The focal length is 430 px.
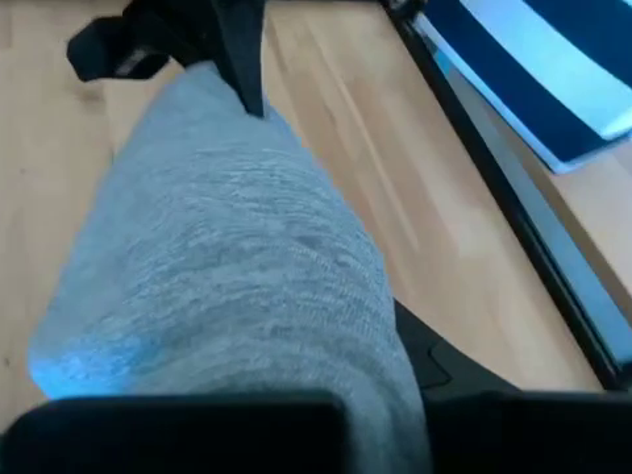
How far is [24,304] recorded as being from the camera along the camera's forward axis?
1.268 feet

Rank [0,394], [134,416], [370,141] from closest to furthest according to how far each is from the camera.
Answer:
[134,416]
[0,394]
[370,141]

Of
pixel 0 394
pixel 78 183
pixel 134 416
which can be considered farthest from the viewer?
pixel 78 183

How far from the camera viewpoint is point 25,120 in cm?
47.6

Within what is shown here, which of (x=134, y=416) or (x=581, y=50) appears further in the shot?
(x=581, y=50)

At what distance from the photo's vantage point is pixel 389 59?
2.264 feet

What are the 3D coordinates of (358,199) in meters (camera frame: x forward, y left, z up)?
(0.539, -0.054, 0.047)

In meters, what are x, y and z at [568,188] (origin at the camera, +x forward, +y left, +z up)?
(0.616, -0.365, 0.069)

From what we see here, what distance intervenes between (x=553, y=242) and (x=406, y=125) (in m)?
0.258

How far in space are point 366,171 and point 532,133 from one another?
247mm

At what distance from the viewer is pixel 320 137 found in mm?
574

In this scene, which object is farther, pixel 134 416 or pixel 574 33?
pixel 574 33

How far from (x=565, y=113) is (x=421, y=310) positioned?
1.054 ft

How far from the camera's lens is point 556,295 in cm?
54.0

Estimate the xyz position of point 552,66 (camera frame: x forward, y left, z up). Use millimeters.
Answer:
(540, -300, 216)

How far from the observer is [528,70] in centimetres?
56.9

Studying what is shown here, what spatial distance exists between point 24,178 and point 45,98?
0.116 meters

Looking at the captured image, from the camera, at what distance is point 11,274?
15.59 inches

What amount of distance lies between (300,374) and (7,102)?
57.6 centimetres

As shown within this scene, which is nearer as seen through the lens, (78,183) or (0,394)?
(0,394)

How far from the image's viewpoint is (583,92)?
0.522 metres

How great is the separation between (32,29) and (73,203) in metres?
0.273

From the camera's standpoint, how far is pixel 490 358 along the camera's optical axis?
47.9 centimetres
